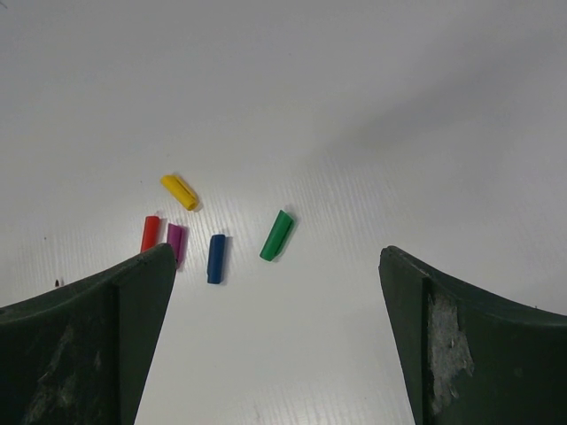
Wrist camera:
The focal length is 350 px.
Is the camera closer to the surface at (228, 242) than to the surface at (548, 306)?
no
I'm checking: the surface at (17, 275) further than 70 cm from the camera?
no
Can you tell how far the surface at (73, 19) is from the camera?
around 40.7 cm
Please compute the straight-line distance between the surface at (17, 275) and the surface at (249, 277).
around 26.4 cm
I'd like the distance from the camera to the surface at (80, 384).
around 8.0 cm
Which has the larger distance to the camera, the surface at (533, 309) or the surface at (249, 277)?
the surface at (249, 277)
how far away is the surface at (73, 19) from the surface at (228, 242)
around 34.0 cm
Kindly provide the distance between the surface at (533, 309) and the surface at (548, 306).
around 19.2 cm
